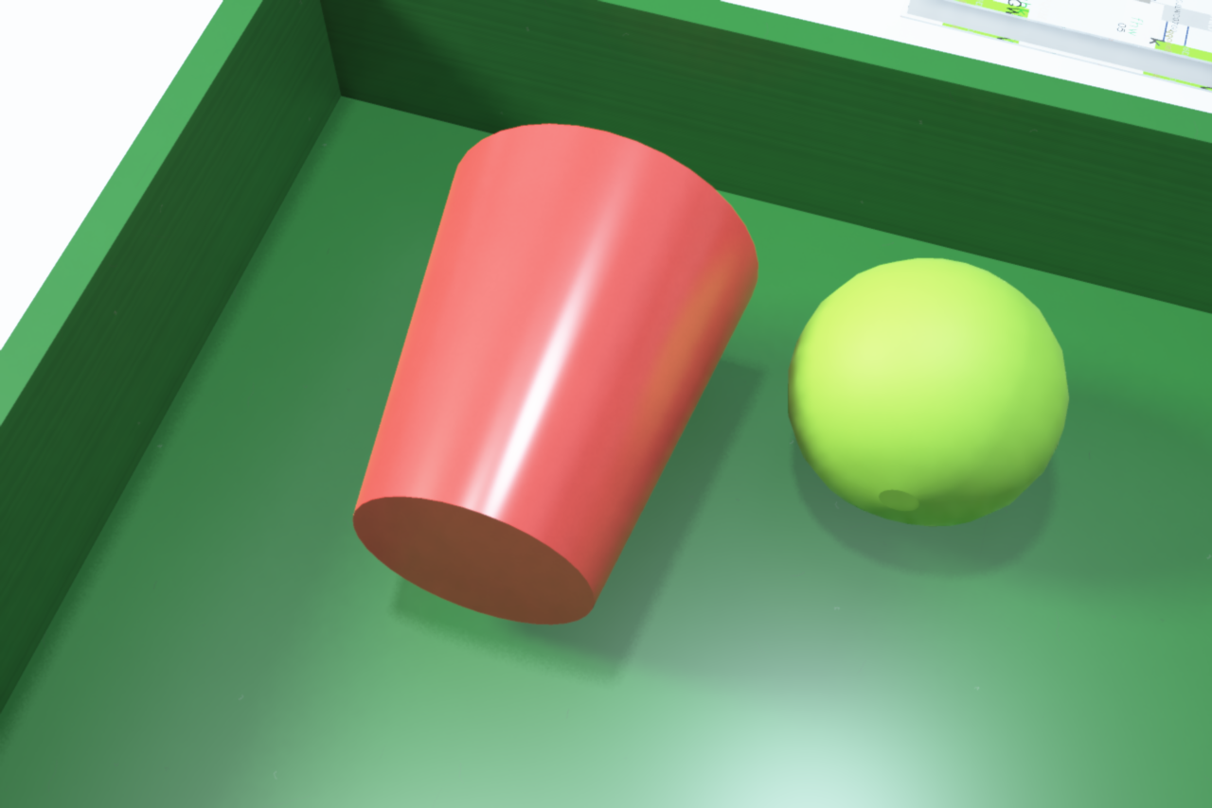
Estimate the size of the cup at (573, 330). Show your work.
True size: about 13.0 cm
Endpoints: (484, 613), (633, 141)
Size in the image = sqrt((633 - 484)^2 + (613 - 141)^2) = 495 px
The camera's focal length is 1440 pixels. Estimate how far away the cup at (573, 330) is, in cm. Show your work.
Distance from the camera = focal length * true size / size in the image = 1440 * 13.0 / 495 = 37.8 cm
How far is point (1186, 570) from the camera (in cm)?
41.0
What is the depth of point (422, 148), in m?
0.489
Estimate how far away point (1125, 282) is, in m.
0.456
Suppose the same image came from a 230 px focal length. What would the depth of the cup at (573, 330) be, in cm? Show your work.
Distance from the camera = focal length * true size / size in the image = 230 * 13.0 / 495 = 6.0 cm
